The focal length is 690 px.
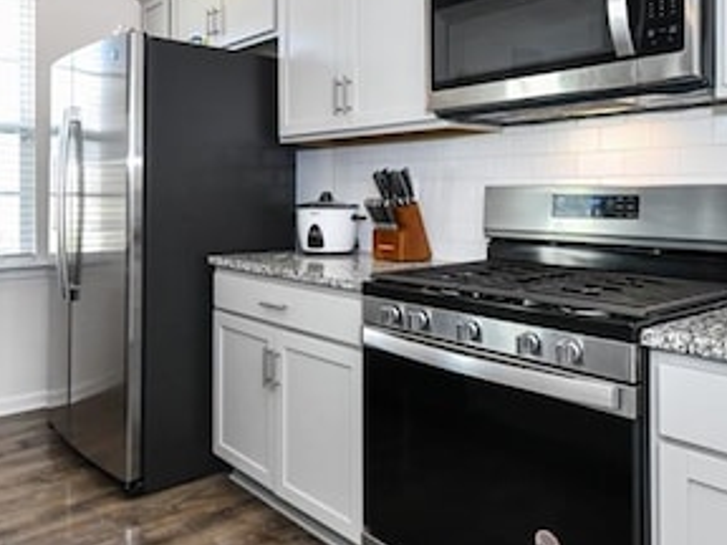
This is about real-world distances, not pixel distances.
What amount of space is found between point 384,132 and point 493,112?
1.75 feet

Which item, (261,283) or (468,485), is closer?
(468,485)

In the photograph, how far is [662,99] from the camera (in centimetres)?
176

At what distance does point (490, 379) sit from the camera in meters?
1.69

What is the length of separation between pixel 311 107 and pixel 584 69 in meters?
1.22

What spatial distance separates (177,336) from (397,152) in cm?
115

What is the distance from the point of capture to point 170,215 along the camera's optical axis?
2.64 m

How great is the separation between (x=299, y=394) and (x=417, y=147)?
1057 millimetres

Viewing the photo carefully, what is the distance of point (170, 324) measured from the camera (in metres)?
2.71

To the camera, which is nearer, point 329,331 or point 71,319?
point 329,331

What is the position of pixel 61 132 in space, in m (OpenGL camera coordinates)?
(-1.39, 0.65, -2.99)

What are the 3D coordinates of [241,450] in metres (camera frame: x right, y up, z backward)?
(-0.48, -0.66, -2.70)

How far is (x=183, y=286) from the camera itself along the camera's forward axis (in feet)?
8.95

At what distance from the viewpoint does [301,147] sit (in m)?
3.11

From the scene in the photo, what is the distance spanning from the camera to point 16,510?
258 centimetres

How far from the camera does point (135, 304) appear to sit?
262 centimetres

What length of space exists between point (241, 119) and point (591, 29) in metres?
1.57

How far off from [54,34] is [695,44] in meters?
3.17

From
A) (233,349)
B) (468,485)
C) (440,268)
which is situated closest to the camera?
(468,485)

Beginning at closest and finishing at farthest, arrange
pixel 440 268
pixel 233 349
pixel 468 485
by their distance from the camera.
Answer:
pixel 468 485 → pixel 440 268 → pixel 233 349

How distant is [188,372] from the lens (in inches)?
110

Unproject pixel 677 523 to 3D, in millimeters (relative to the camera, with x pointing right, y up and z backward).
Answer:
(593, -467, -1466)

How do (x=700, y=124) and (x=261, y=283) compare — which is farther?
(x=261, y=283)
